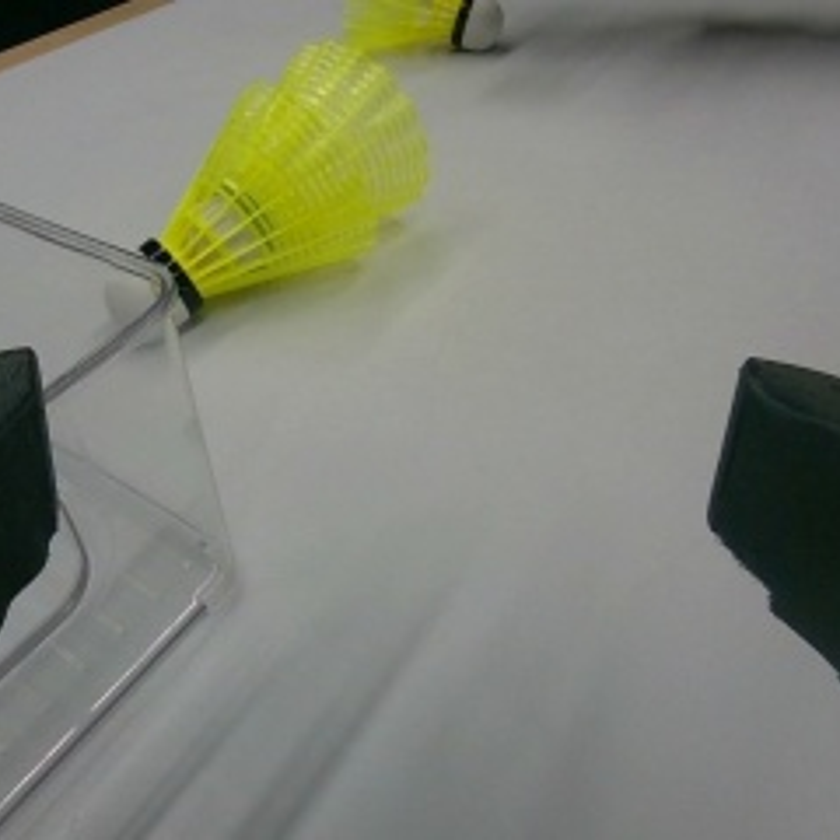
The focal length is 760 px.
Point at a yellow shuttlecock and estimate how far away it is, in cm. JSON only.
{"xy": [348, 89], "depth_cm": 25.0}
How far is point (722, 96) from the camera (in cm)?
34.8
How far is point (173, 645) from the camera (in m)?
0.163
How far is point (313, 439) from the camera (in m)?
0.206
